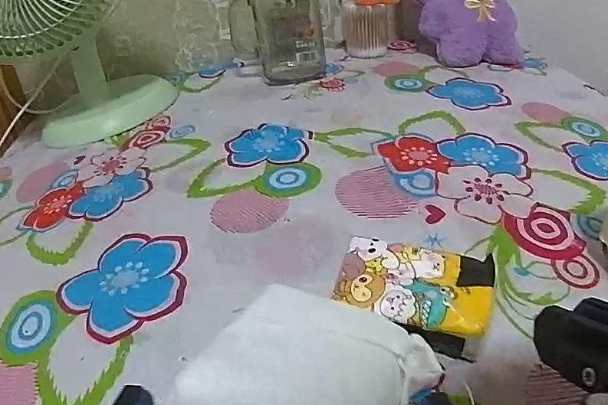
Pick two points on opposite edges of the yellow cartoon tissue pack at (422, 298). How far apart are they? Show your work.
True size ≈ 7.1 cm
Edge pixels: (335, 284), (490, 310)
Apparent size = √((490 − 335)² + (310 − 284)²) = 157 px
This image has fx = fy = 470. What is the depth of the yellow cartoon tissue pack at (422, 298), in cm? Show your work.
Distance = focal length × true size ÷ apparent size = 470 × 7.1 ÷ 157 = 21.3 cm
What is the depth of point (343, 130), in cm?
39.1
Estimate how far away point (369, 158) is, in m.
0.348
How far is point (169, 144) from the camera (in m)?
0.424
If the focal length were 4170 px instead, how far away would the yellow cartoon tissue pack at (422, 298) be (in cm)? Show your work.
Distance = focal length × true size ÷ apparent size = 4170 × 7.1 ÷ 157 = 188.6 cm
